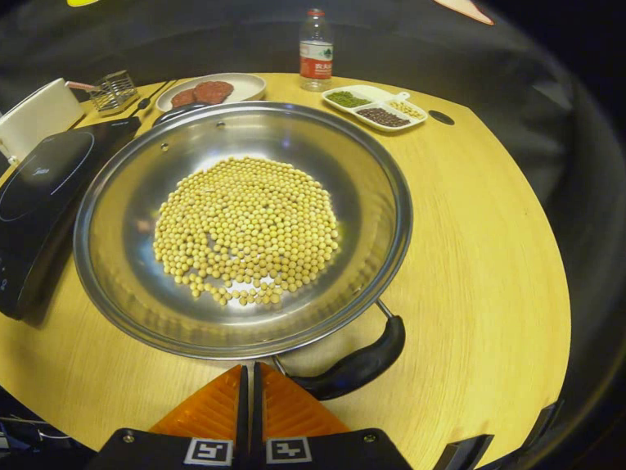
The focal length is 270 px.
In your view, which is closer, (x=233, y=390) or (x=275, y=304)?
(x=233, y=390)

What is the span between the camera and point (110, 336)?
0.542ft

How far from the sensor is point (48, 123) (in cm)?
28.6

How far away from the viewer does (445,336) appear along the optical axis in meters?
0.20

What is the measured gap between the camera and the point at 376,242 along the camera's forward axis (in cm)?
19.6

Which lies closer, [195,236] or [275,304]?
[275,304]

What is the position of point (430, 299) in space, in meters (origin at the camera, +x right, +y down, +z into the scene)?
(0.112, 0.062, 0.220)

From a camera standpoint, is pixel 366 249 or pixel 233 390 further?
pixel 366 249

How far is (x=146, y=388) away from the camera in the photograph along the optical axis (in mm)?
144

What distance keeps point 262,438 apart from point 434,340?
0.18 meters

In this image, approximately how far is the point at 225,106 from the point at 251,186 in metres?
0.11

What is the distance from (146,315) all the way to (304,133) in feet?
0.79

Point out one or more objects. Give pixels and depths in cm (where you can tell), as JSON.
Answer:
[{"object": "pot", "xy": [243, 225], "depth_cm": 22.6}, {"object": "divided dish", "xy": [375, 107], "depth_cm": 41.3}, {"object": "bottle", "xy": [315, 38]}, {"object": "induction cooktop", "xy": [38, 201], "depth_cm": 18.2}, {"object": "table", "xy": [484, 237]}]

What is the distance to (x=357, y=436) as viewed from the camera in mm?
61

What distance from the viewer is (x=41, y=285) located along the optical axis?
0.15 m

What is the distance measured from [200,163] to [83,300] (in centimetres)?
21.0

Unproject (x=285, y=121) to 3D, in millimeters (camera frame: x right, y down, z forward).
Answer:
(-22, -138, 257)

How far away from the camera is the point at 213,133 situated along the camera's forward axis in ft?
0.83
